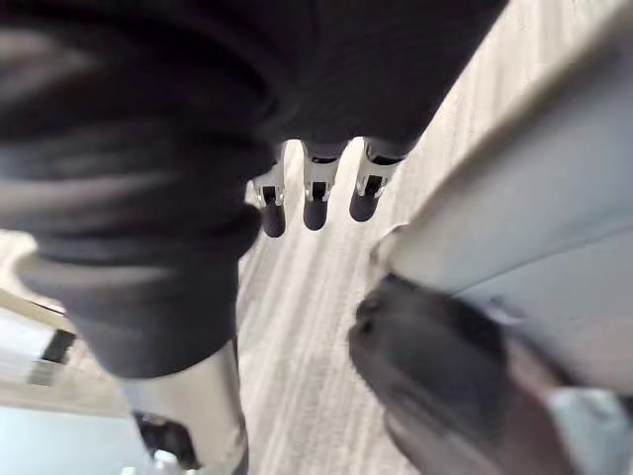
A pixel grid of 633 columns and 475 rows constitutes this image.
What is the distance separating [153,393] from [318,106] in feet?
0.24

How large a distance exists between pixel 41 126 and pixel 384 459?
17.76 inches

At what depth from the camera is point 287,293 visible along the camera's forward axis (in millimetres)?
551

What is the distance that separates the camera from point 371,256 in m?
0.51

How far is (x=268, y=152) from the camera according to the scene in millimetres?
64

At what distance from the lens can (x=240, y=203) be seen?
0.06 metres

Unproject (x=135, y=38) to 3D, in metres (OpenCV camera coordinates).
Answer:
(-0.022, -0.027, 0.037)

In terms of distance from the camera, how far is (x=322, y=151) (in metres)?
0.12

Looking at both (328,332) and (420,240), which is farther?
(328,332)

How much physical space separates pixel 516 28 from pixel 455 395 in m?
0.76

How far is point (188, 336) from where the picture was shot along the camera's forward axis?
0.214 ft

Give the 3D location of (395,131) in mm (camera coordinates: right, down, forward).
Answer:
(26, -35, 89)

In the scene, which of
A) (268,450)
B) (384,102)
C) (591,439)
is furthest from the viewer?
(268,450)

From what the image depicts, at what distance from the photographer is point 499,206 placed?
0.345ft

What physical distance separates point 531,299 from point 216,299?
0.11 meters

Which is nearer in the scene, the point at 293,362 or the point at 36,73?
the point at 36,73

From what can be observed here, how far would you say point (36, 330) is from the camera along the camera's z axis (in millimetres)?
671

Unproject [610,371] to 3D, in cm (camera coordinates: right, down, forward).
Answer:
(10.7, 4.4, 10.3)

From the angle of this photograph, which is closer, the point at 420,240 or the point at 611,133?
the point at 611,133

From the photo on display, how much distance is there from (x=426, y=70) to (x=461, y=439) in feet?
0.41

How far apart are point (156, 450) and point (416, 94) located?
10.8cm

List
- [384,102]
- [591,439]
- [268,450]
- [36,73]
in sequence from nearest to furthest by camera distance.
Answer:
[36,73]
[384,102]
[591,439]
[268,450]

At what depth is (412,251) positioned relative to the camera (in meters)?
0.13
